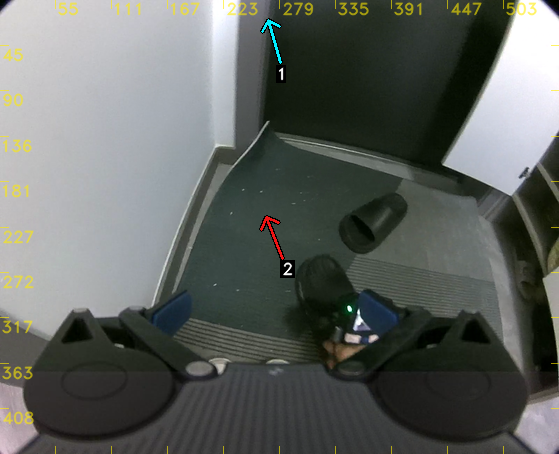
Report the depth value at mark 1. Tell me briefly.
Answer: Roughly 49.9 cm.
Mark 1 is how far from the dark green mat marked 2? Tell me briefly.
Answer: The distance is about 53.4 cm.
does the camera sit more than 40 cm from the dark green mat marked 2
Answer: yes
